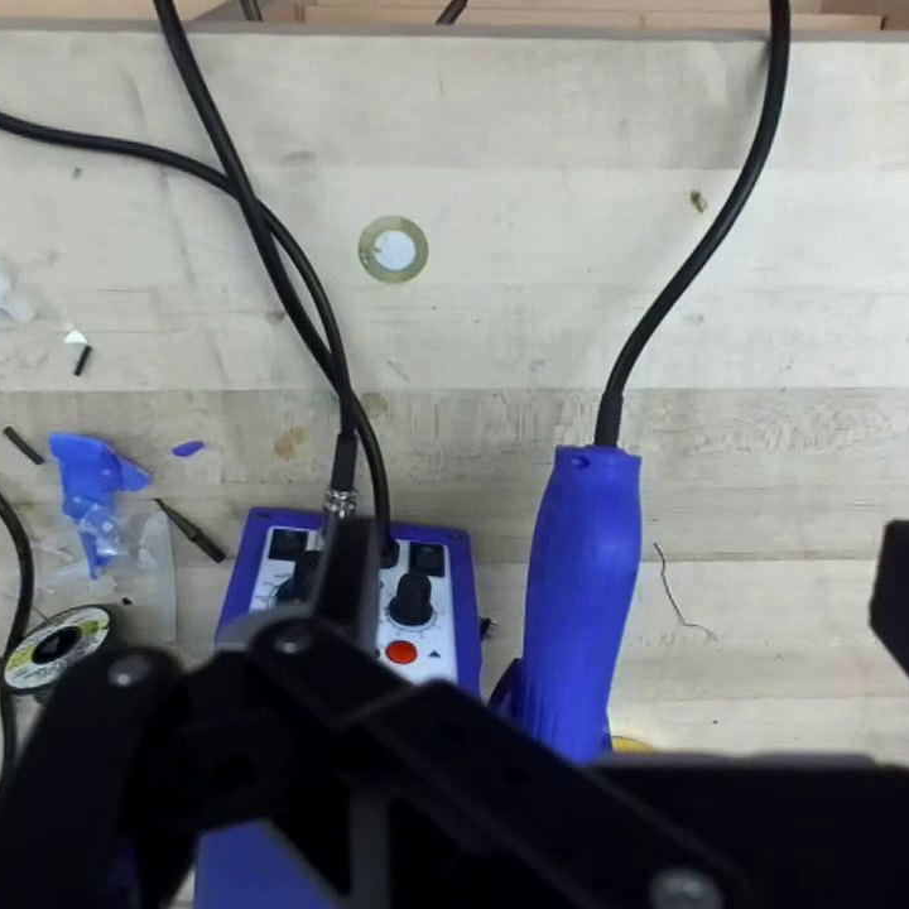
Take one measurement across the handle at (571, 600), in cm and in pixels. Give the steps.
Real span ≈ 3.7 cm
Endpoints: (526, 592), (627, 610)
Apparent span = √((627 − 526)² + (610 − 592)²) = 103 px
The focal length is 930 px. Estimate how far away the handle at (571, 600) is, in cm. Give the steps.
Depth = focal length × real span ÷ apparent span = 930 × 3.7 ÷ 103 = 33.4 cm
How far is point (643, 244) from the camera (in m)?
0.362
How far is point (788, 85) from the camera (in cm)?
33.4
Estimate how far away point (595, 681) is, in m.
0.340
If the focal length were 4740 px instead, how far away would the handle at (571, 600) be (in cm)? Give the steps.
Depth = focal length × real span ÷ apparent span = 4740 × 3.7 ÷ 103 = 170.3 cm
